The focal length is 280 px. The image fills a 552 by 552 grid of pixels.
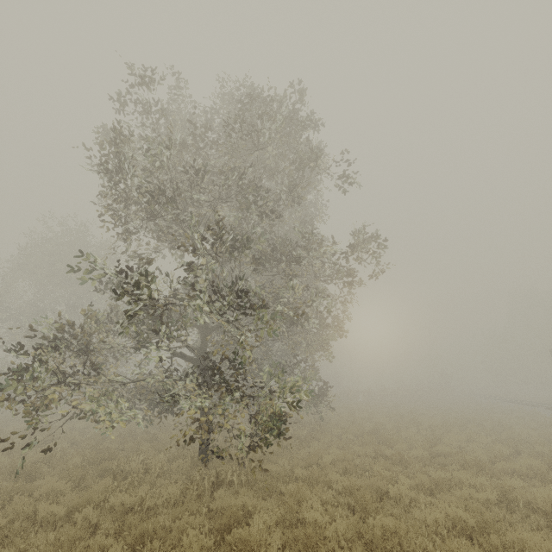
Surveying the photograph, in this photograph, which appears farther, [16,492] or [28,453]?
[28,453]

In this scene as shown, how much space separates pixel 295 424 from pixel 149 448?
28.9ft

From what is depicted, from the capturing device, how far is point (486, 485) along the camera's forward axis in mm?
7727

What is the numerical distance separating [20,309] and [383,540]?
1181 inches

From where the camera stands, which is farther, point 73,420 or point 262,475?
point 73,420

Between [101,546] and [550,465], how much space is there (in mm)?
13312

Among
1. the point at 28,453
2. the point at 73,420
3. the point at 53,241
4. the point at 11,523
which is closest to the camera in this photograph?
the point at 11,523

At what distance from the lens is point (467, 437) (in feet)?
45.9

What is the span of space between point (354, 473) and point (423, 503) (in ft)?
8.11

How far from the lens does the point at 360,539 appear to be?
5.67 m

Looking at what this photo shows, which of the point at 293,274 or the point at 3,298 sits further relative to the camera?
the point at 3,298

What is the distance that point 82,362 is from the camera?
8.88 meters

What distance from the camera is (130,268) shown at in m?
6.20

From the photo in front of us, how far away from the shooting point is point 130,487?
281 inches

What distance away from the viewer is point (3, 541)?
5449mm

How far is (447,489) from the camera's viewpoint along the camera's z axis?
7969mm

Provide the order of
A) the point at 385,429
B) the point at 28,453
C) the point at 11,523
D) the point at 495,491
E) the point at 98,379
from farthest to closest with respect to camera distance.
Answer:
the point at 385,429
the point at 28,453
the point at 98,379
the point at 495,491
the point at 11,523

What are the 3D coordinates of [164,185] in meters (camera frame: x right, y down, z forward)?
(-2.95, -2.38, 7.30)

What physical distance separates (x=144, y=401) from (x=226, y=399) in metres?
8.29

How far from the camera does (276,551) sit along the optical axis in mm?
5176
